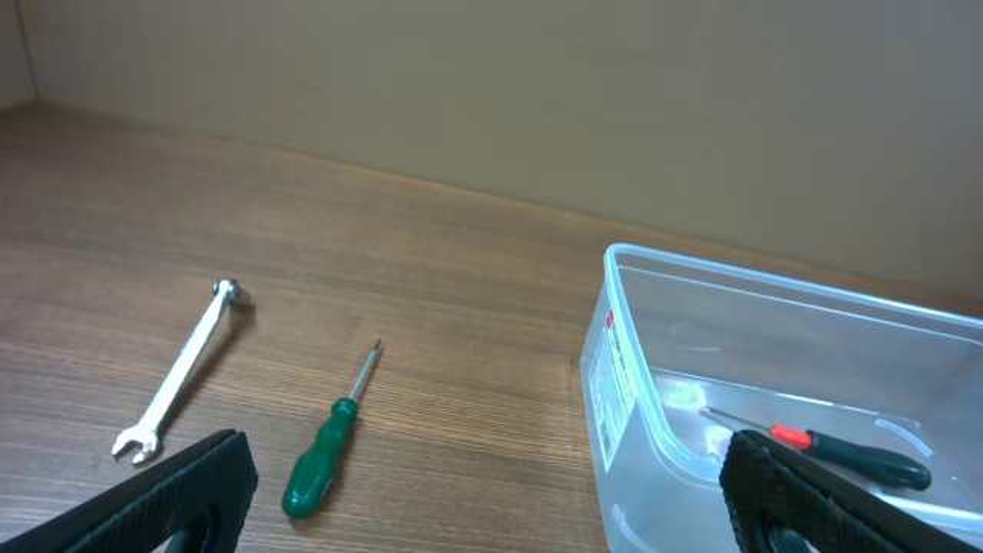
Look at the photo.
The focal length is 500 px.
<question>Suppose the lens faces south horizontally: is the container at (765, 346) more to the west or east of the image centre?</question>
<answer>west</answer>
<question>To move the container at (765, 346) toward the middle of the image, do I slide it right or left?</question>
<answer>left</answer>
